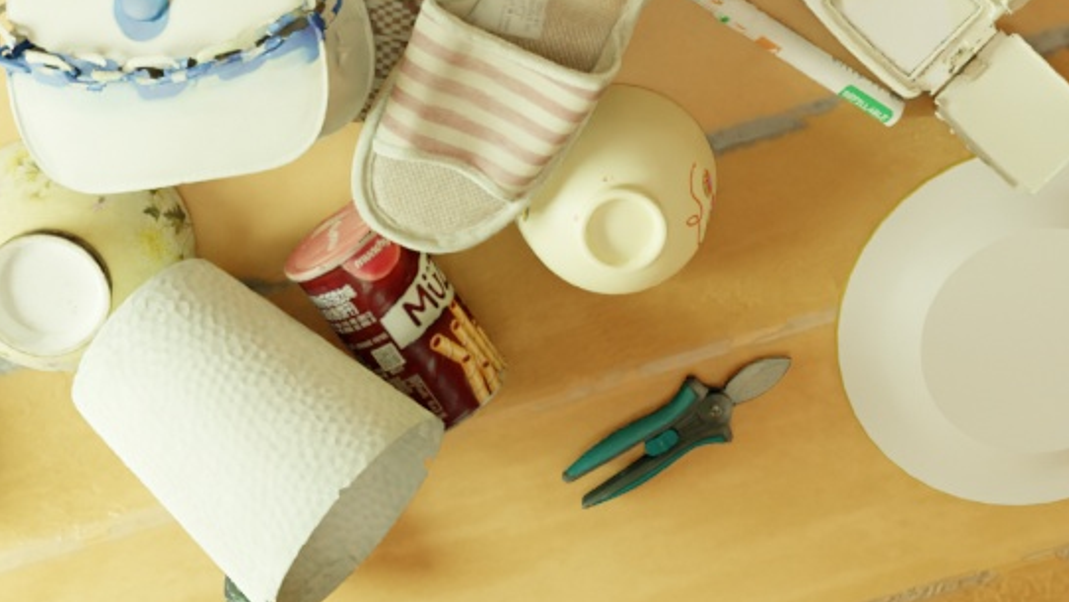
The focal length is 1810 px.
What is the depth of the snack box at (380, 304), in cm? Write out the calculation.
Edges: (314, 229), (487, 402)
Actual span across the line of sight ≈ 13.5 cm
Span in the image = √((487 − 314)² + (402 − 229)²) = 245 px
Depth = focal length × actual span / span in the image = 1810 × 13.5 / 245 = 99.7 cm
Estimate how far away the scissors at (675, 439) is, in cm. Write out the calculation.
Edges: (581, 504), (786, 355)
Actual span across the line of sight ≈ 14.8 cm
Span in the image = √((786 − 581)² + (504 − 355)²) = 253 px
Depth = focal length × actual span / span in the image = 1810 × 14.8 / 253 = 105.9 cm
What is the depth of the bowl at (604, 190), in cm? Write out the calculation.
Edges: (689, 114), (567, 283)
Actual span across the line of sight ≈ 11.4 cm
Span in the image = √((689 − 567)² + (283 − 114)²) = 208 px
Depth = focal length × actual span / span in the image = 1810 × 11.4 / 208 = 99.2 cm
